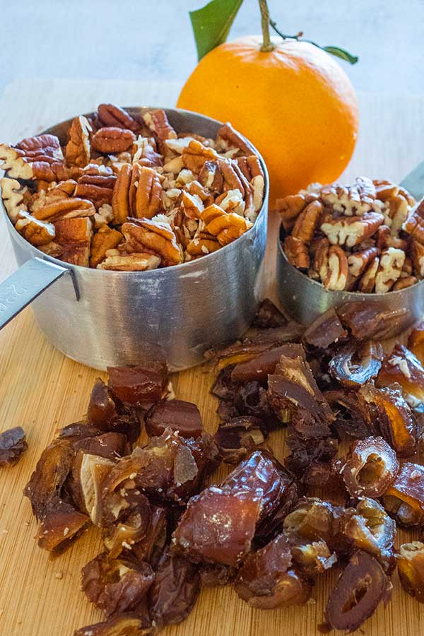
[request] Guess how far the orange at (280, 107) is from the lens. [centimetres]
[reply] About 38.2 cm.
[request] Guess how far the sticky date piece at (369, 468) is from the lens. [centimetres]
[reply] About 31.2 cm.
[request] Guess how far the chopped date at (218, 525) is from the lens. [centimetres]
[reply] About 29.2 cm.
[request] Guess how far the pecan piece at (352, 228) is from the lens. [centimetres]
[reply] About 34.8 cm.
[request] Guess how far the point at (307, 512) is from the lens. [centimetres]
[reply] About 30.2 cm.
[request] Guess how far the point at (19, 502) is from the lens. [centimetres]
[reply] About 32.6 cm.
